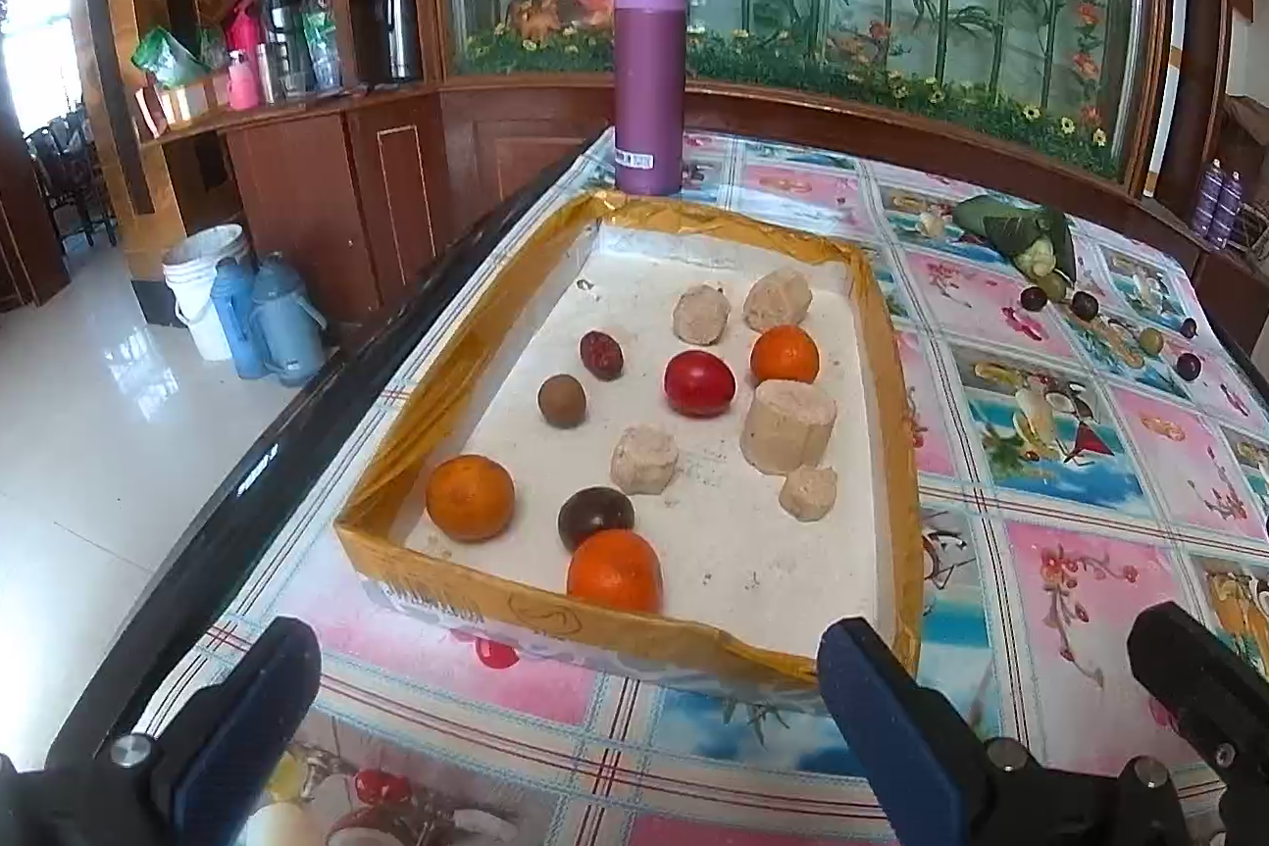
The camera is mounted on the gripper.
### How wide is the red tomato where the fingers would close on it? Give it in centimetres.
3.3 cm.

### Depth-wise, which is further back, the red tomato or the purple flask?
The purple flask.

### I need the actual distance from the red tomato seen at (x=699, y=383) to the shallow tray seen at (x=420, y=421), not the on-screen one. Give it in centimetres.
12.2 cm.

### What distance separates the shallow tray from the camera? Give it in centimetres.
22.3 cm.

